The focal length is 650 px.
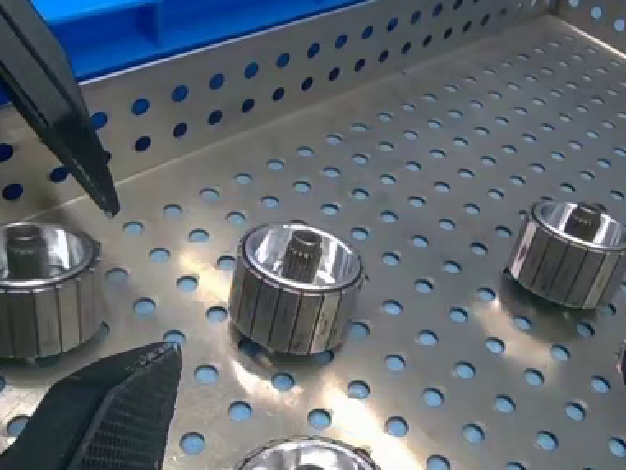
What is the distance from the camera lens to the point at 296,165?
10.25 inches

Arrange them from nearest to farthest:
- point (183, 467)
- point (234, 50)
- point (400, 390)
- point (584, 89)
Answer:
point (183, 467) → point (400, 390) → point (234, 50) → point (584, 89)

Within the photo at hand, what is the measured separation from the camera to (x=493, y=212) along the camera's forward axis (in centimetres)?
25.8

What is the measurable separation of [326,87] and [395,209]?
76 millimetres

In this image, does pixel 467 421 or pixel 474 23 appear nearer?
pixel 467 421

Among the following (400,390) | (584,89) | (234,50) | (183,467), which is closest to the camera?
(183,467)

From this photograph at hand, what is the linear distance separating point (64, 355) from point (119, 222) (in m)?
0.056

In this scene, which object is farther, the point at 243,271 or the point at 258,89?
the point at 258,89

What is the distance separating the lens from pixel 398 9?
295 mm

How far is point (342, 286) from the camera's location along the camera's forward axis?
181mm

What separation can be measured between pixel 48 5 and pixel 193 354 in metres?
0.109

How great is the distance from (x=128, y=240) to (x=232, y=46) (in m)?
0.078

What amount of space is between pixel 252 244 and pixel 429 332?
0.066 meters

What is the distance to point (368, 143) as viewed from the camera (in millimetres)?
278

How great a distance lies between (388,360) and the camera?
0.655 feet

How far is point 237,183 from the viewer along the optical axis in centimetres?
24.8

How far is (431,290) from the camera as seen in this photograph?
223 millimetres

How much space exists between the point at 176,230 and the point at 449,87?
16.8 centimetres

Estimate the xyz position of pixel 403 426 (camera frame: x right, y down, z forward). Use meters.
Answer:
(0.026, 0.055, 0.182)

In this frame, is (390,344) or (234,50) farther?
(234,50)

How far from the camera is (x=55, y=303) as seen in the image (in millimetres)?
167

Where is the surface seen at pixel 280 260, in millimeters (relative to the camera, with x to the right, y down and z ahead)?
(-9, 8, 192)

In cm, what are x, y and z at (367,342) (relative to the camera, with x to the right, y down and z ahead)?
(1.7, 3.4, 20.2)
